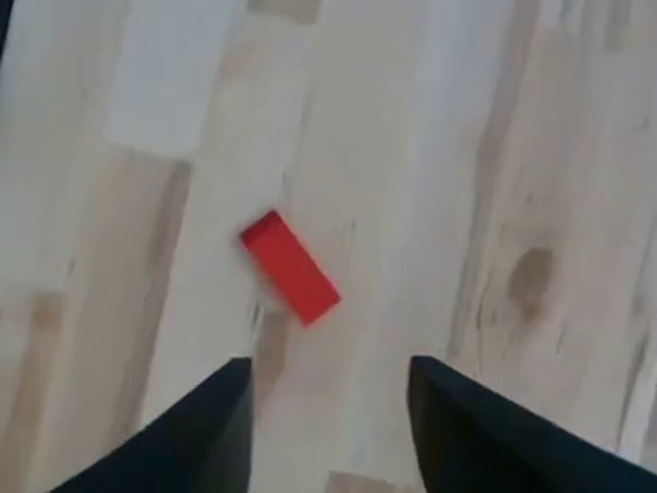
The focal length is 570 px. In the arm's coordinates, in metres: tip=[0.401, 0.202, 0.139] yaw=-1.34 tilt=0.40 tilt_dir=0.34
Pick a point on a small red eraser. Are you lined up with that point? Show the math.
Small red eraser: at (305, 290)
Spot straight below the gripper: (323, 337)
Gap right in the picture ≈ -0.008 m
Gap up in the picture ≈ 0.020 m
Picture right, in the arm's axes = (cos(yaw), sin(yaw)) = (cos(-1.34), sin(-1.34)) = (0.229, -0.973)
Picture up, in the arm's axes = (-sin(yaw), cos(yaw)) = (0.973, 0.229)
Move = gap right × picture right + gap up × picture up = -0.008 × (0.229, -0.973) + 0.020 × (0.973, 0.229) = (0.018, 0.012) m
Goal = tip + move = (0.401, 0.202) + (0.018, 0.012) = (0.419, 0.214) m
Distance to move = √(0.018² + 0.012²) = 0.022 m
Lined up (within 0.02 m)? 0.022 ≥ 0.02, so no
